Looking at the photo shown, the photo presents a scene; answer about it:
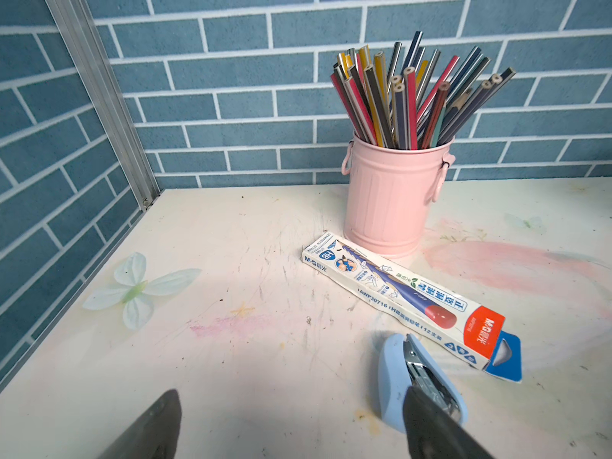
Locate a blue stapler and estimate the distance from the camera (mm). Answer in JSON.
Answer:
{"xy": [394, 381], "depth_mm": 173}

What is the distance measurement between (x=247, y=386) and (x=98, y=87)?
0.417 meters

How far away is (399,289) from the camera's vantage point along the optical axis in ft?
0.816

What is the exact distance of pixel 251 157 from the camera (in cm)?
44.1

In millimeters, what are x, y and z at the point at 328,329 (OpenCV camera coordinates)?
(20, 86, 231)

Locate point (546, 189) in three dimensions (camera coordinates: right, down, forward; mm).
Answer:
(370, -57, 423)

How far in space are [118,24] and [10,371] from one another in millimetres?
415

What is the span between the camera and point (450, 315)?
0.225 metres

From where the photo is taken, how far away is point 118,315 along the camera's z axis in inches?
9.49

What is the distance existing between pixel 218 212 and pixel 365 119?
0.250m

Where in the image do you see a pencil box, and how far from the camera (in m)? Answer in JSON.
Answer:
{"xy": [401, 294], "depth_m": 0.244}

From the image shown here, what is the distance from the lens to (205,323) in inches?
9.20

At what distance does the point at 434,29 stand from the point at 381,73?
19.3 centimetres

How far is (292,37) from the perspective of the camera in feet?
1.155

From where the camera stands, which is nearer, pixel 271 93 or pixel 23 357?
pixel 23 357

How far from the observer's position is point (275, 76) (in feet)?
1.232

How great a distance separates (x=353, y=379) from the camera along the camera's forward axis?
196 mm

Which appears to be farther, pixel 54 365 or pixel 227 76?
pixel 227 76

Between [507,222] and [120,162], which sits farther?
[120,162]
